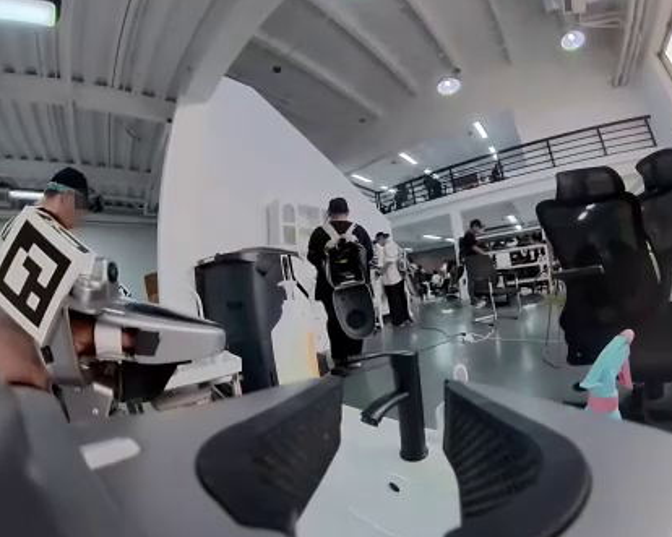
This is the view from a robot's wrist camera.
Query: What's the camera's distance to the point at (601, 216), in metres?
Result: Looks like 0.64 meters.
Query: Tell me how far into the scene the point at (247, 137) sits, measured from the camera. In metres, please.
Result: I'd estimate 2.92 meters.
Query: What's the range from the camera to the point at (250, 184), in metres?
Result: The camera is 2.92 meters from the point at (250, 184).
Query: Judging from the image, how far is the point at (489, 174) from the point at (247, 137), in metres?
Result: That's roughly 5.56 meters.
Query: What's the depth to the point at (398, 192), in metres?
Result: 6.87 meters, roughly.
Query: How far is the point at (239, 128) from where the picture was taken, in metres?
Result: Close to 2.85 meters.
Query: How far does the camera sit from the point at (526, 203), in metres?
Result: I'd say 4.44 meters.
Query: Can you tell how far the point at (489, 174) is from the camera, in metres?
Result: I'd estimate 5.18 meters.
